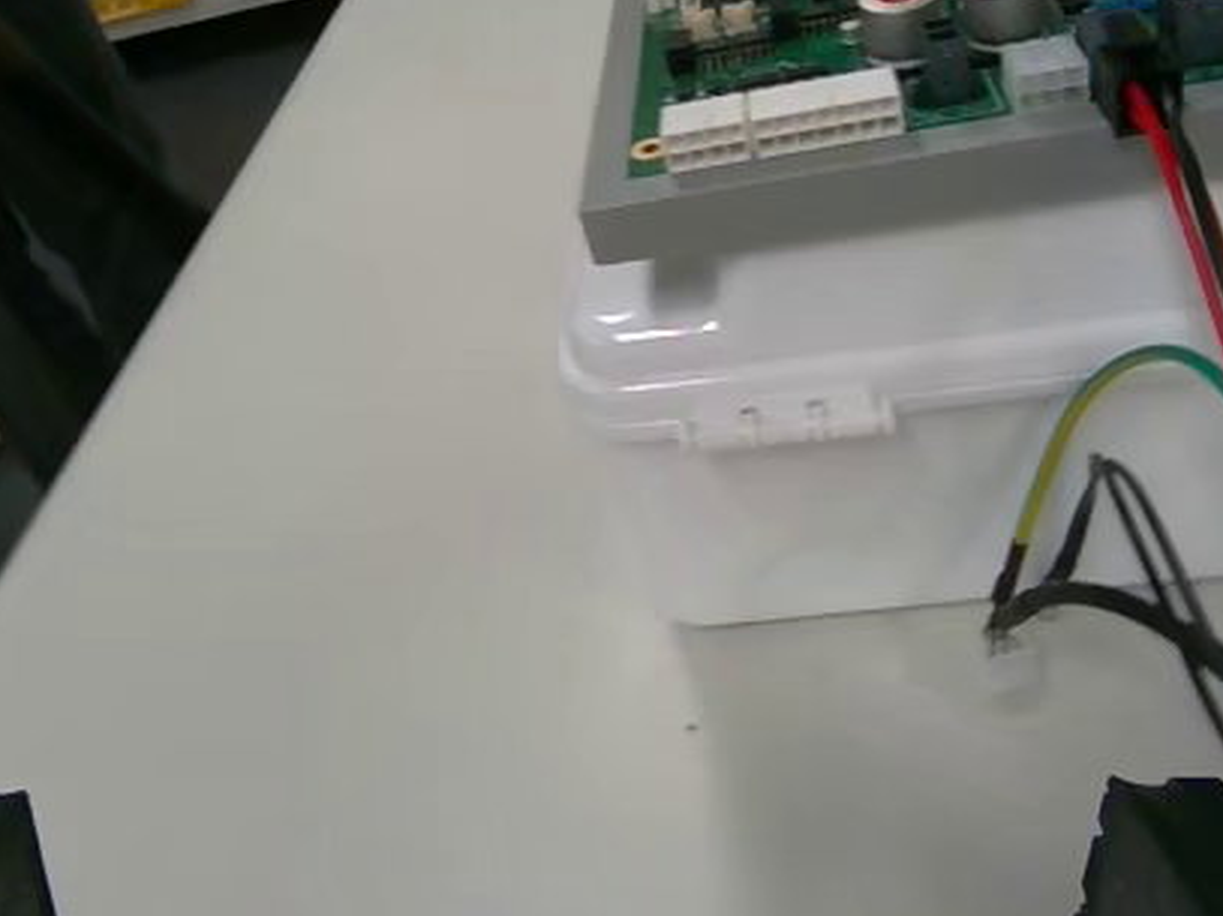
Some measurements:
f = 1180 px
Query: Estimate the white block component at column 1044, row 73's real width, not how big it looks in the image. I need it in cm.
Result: 1.6cm
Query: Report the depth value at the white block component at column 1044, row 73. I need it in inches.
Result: 9.6in
